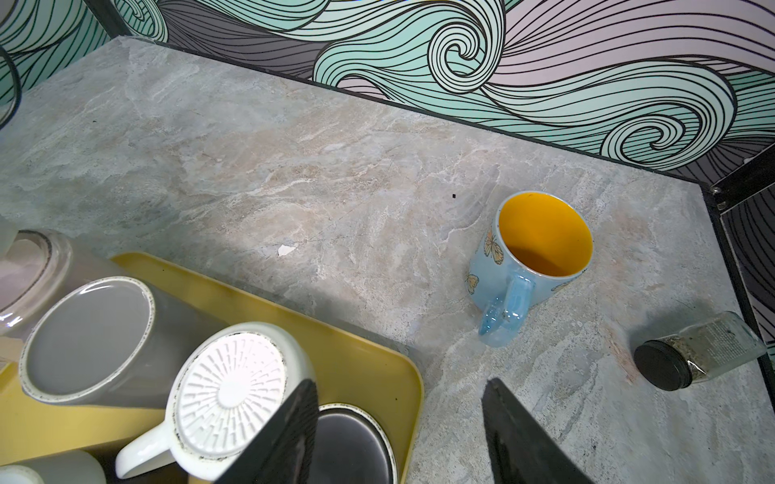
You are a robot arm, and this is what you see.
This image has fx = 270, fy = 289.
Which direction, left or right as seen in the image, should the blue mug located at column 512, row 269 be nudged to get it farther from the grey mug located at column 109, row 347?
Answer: Right.
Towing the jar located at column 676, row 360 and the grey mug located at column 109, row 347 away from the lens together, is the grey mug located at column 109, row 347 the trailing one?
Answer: Yes.
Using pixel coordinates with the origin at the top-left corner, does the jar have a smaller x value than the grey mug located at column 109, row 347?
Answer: No.
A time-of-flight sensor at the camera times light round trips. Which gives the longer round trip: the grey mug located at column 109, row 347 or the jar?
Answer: The jar.
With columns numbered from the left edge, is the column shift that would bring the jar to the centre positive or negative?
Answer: Negative.
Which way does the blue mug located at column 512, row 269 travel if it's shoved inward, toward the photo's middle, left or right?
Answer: Left.
